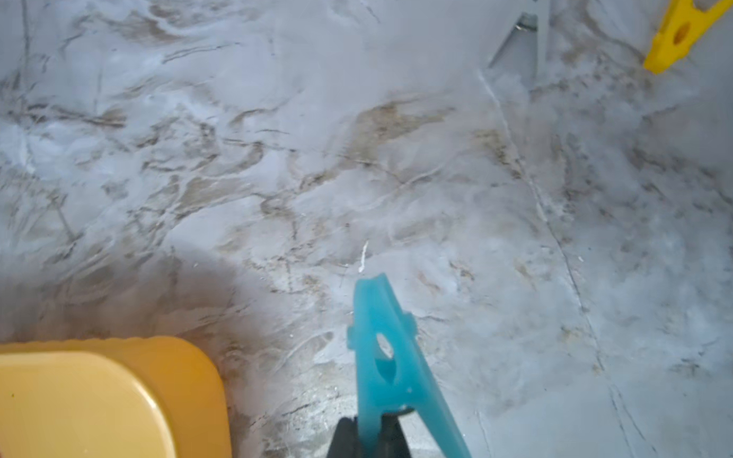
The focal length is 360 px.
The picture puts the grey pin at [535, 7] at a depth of 184 millimetres.
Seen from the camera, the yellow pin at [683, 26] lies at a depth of 174 millimetres.
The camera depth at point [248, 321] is 226 millimetres.
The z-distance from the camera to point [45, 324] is 252 millimetres.
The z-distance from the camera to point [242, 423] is 228 millimetres.
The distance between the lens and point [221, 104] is 227 millimetres.
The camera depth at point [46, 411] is 250 millimetres.
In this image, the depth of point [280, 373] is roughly 223 millimetres.
